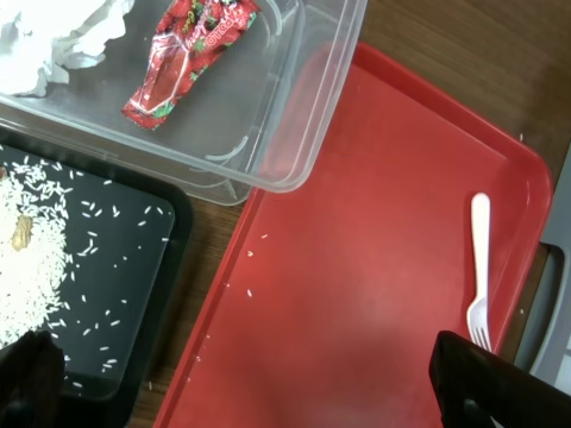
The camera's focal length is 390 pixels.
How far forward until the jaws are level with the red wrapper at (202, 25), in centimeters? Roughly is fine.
I'd say 25 cm.
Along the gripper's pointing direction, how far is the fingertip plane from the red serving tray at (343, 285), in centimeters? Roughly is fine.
21 cm from the fingertips.
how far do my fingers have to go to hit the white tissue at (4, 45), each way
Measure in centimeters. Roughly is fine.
It's 16 cm to the left, 6 cm up and 20 cm forward.
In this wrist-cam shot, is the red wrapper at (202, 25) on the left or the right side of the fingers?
I'd say left.
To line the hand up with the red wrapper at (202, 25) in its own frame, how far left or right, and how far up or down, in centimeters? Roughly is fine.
The alignment correction needed for the red wrapper at (202, 25) in the gripper's own frame is 3 cm to the left and 7 cm up.
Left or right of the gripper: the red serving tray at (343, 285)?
Looks like right.
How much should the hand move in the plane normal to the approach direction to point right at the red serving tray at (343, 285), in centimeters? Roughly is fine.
To line the gripper up with the red serving tray at (343, 285) in its own frame, it should move 9 cm to the right and 14 cm down.
